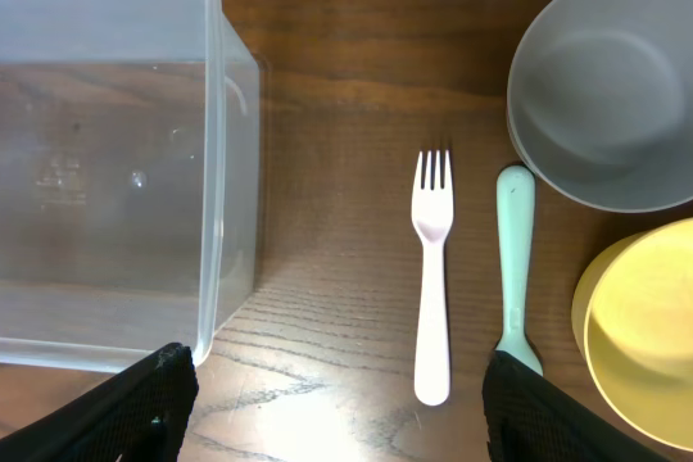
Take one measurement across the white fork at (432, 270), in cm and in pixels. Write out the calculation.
Real span ≈ 15.8 cm
Edges: (432, 155), (432, 404)
Span in the image = 404 − 155 = 249 px
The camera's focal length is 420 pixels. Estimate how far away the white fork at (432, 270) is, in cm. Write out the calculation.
Distance from the camera = focal length × real span / span in the image = 420 × 15.8 / 249 = 26.7 cm
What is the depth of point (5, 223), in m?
0.304
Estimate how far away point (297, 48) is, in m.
0.270
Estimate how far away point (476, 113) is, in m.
0.257
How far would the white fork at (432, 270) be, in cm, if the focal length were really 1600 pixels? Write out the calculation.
Distance from the camera = focal length × real span / span in the image = 1600 × 15.8 / 249 = 101.5 cm
